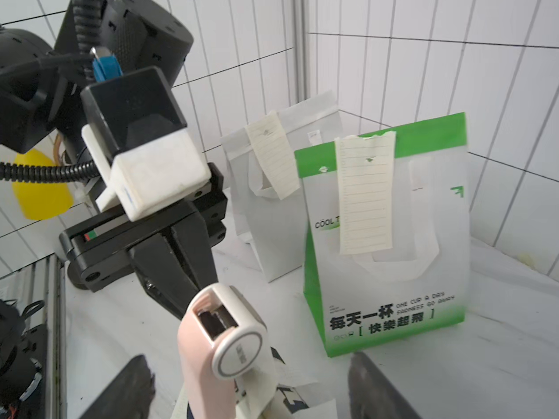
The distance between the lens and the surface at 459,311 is 0.444 m.
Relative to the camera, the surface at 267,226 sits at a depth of 0.508 m.
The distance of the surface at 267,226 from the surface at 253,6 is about 0.499 m.
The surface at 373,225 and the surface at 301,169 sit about 0.109 m from each other.
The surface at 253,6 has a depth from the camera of 0.677 m.
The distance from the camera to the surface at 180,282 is 0.167 m.
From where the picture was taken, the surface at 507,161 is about 0.510 m away.
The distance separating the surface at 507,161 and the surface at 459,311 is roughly 0.239 m.
